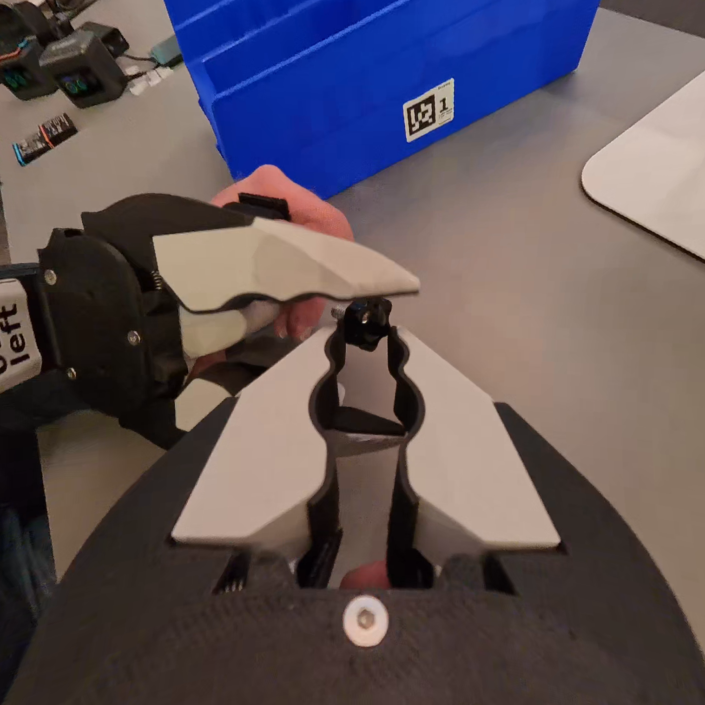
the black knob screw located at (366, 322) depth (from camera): 14 cm
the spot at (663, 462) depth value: 17 cm
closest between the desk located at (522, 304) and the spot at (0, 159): the desk located at (522, 304)
